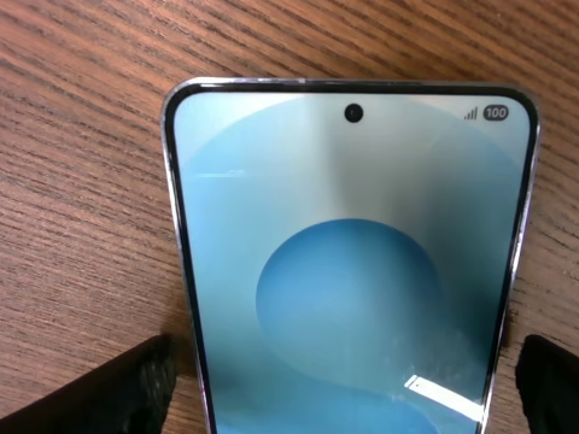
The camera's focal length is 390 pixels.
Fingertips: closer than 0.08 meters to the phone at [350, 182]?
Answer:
Yep.
